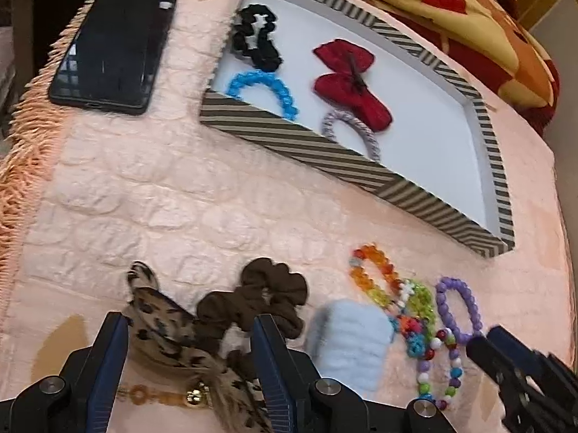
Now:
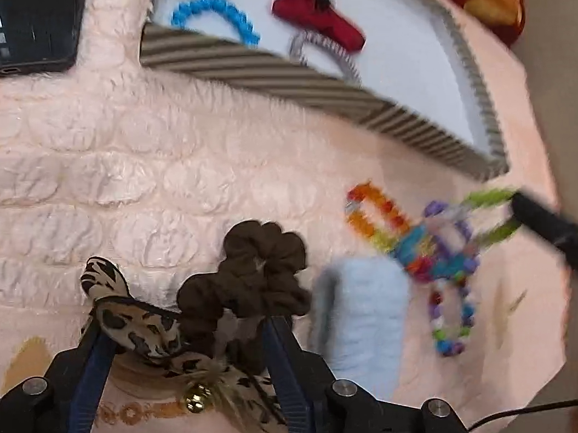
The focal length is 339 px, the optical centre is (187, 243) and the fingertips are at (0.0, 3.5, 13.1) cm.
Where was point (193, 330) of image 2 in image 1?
[204, 334]
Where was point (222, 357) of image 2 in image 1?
[223, 361]
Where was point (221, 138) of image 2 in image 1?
[253, 191]
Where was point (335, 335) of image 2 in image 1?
[319, 363]
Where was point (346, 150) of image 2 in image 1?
[357, 215]
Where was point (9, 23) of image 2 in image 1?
[94, 63]
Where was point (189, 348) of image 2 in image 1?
[198, 346]
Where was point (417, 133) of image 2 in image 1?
[424, 207]
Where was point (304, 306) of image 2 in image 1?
[297, 330]
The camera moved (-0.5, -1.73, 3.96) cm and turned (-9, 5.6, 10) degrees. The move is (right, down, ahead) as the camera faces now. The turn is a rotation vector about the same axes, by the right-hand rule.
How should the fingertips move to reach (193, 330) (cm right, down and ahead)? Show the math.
In image 1: (204, 334)
Lens distortion: small
Without the rotation = (204, 334) rotated by (9, -5.6, -10) degrees = (181, 278)
Disparity in y = 278 - 330 = -52 px
Pixels from centre = 278 - 243 = 35 px
Depth = (focal length · move down - pixels from centre · move ahead) / disparity = (339 · (-1.73) - 35 · 3.96) / (-52) = (-586.47 - 138.6) / (-52) = -725.07 / (-52) = 13.9 cm
Right of the camera = (x - centre x) · depth / focal length = (193 - 187) · 13.9 / 339 = 0.2 cm
Down from the camera = (y - centre y) · depth / focal length = (330 - 243) · 13.9 / 339 = 3.6 cm
From the fingertips = (right, down, depth) - fingertips = (0.2, 3.6, 13.9) - (0.0, 3.5, 13.1) = (0.2, 0.1, 0.8) cm
Would the fingertips close on that exact spot? maybe
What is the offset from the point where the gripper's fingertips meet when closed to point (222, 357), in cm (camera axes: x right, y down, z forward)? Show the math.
In image 1: (223, 361)
Lens distortion: small
Without the rotation = (223, 361) rotated by (9, -5.6, -10) degrees = (204, 299)
Disparity in y = 299 - 357 = -58 px
Pixels from centre = 299 - 243 = 56 px
Depth = (focal length · move down - pixels from centre · move ahead) / disparity = (339 · (-1.73) - 56 · 3.96) / (-58) = (-586.47 - 221.76) / (-58) = -808.23 / (-58) = 13.9 cm
Right of the camera ≈ 1.5 cm
Down from the camera ≈ 4.9 cm
From the fingertips = (right, down, depth) - fingertips = (1.5, 4.9, 13.9) - (0.0, 3.5, 13.1) = (1.5, 1.4, 0.8) cm
Would the fingertips close on that exact spot? maybe
